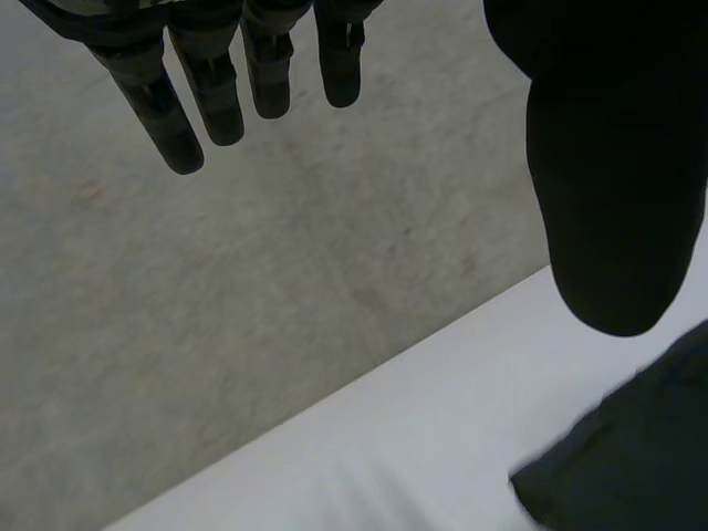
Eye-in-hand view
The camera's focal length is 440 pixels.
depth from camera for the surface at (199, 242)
61.0 cm.
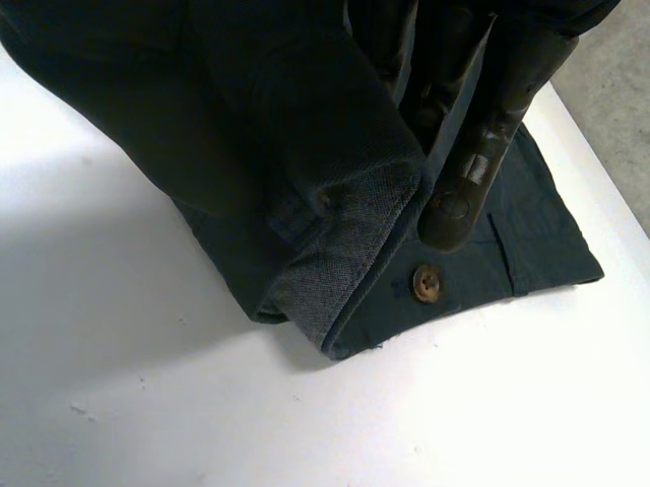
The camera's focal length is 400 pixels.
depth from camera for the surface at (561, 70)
64.5 cm.
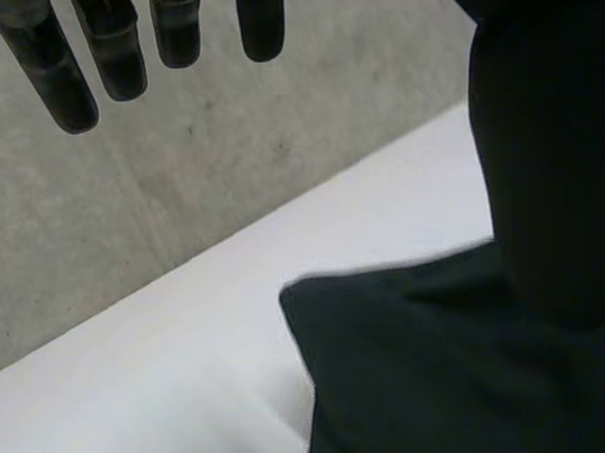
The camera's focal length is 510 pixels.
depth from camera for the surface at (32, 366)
54.0 cm.
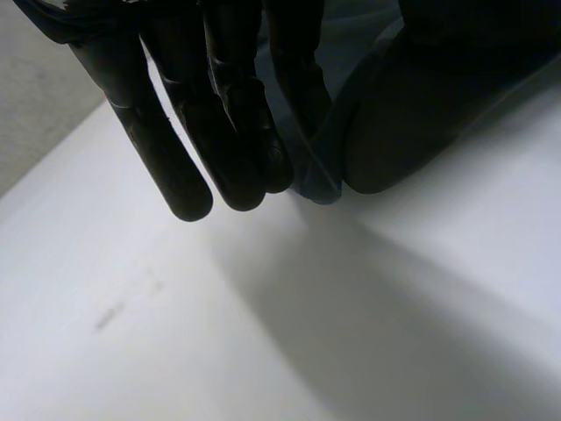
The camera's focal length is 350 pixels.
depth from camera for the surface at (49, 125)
61.3 cm.
